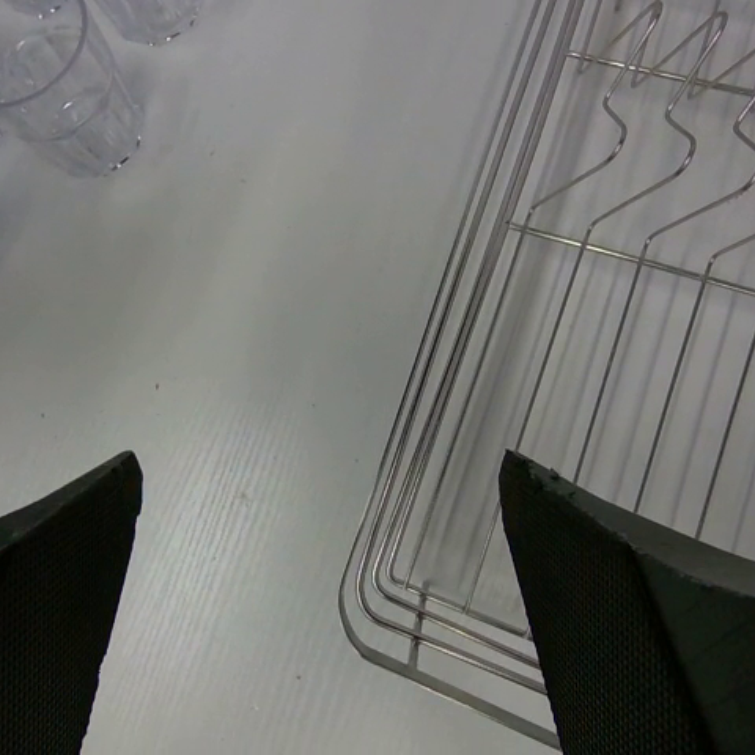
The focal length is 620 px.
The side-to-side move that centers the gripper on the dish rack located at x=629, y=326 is 16.8 centimetres right.
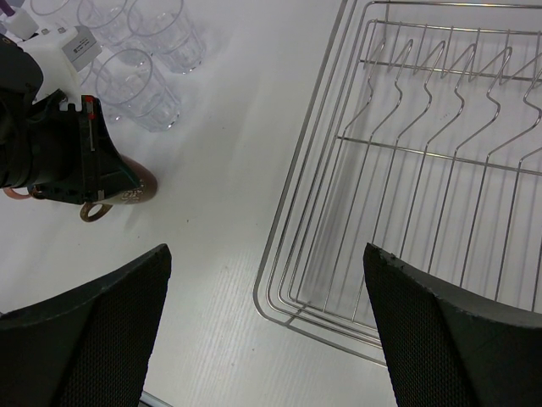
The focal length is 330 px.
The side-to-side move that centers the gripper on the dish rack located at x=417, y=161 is 17.6 centimetres right.
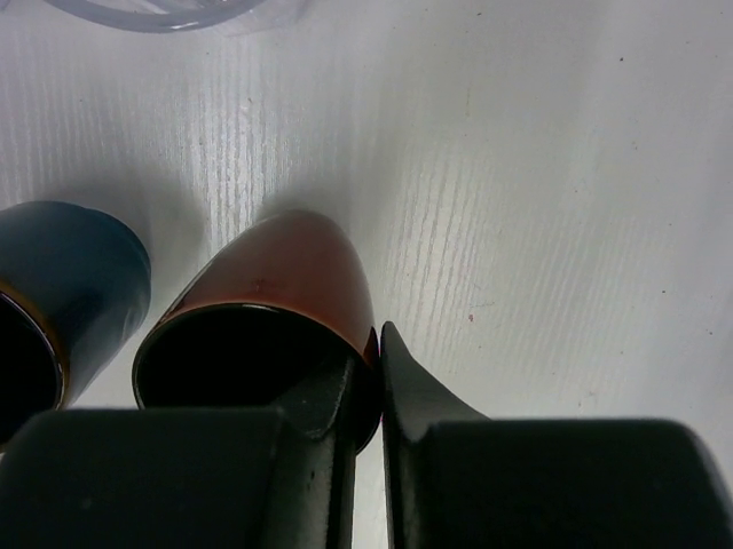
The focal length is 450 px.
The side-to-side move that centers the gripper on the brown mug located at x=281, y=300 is 2.1 centimetres left.
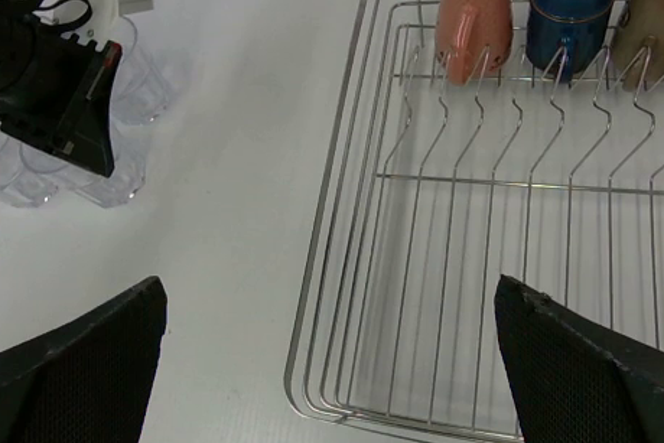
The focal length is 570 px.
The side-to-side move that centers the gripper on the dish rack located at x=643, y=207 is 25.4 centimetres right.
